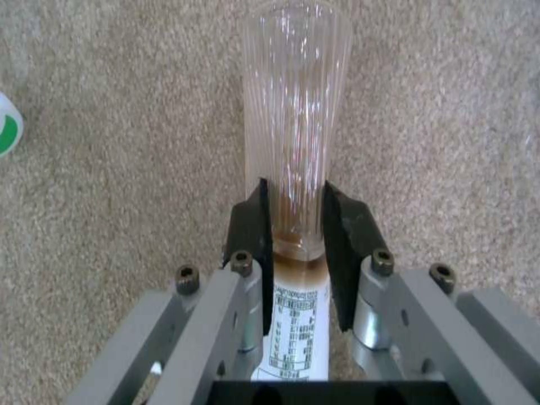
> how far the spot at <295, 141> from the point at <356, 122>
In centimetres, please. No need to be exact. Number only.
4
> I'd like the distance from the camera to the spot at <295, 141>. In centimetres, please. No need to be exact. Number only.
12
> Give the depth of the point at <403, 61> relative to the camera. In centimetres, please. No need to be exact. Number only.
13
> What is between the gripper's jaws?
A clear, ribbed bottle-like container with a white printed label is between the jaws.
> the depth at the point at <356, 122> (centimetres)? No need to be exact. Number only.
14
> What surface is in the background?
It is a beige-grey carpet.
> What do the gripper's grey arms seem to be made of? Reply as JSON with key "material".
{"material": "metal"}
